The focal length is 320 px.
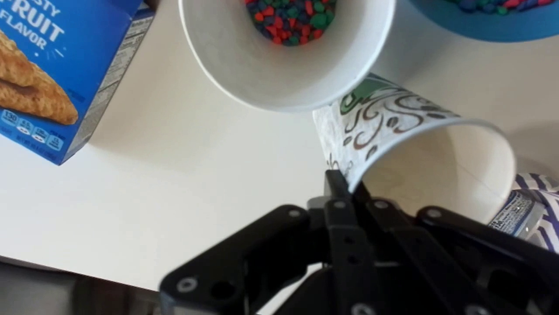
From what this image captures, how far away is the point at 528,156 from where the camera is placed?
28.4 cm

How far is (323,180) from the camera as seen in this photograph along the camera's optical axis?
305mm

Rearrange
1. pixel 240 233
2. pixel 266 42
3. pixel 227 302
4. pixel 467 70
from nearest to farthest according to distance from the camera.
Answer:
pixel 227 302, pixel 240 233, pixel 266 42, pixel 467 70

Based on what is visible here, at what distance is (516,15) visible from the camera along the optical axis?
188 mm

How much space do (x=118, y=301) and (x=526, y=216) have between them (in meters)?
1.165

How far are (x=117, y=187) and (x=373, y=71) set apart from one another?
263 mm

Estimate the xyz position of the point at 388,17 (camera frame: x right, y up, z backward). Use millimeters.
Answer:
(44, 58, -131)

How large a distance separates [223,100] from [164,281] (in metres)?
0.201

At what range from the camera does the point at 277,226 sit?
11.1cm

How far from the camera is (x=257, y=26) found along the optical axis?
0.223 m

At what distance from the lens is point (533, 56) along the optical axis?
240mm

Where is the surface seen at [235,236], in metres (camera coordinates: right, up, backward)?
(-0.015, -0.026, -0.106)

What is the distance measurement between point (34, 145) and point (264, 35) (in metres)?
0.198

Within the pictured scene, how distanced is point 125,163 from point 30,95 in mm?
95

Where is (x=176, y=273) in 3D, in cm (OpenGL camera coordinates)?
(-2.9, -3.2, -9.0)

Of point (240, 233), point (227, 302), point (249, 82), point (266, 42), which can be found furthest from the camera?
point (266, 42)

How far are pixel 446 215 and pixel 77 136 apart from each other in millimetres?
263

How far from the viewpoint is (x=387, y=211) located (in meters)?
0.124

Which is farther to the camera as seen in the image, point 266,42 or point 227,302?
point 266,42

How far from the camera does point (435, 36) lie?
0.236m

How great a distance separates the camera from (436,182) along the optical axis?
18.8 cm

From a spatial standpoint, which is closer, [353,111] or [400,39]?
[353,111]

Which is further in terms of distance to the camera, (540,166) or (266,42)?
(540,166)
